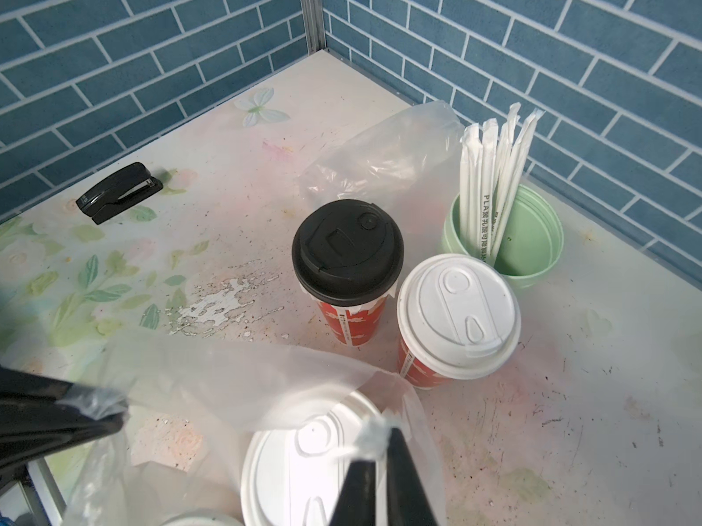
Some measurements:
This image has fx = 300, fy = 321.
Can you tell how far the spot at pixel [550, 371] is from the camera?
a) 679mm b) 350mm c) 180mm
b
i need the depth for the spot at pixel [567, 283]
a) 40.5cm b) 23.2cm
a
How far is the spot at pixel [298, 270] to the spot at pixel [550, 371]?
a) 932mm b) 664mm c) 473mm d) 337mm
d
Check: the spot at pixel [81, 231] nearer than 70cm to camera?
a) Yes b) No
a
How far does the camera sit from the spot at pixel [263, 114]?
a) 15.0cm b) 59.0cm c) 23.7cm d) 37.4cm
b
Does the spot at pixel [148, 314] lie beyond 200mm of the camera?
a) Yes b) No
a
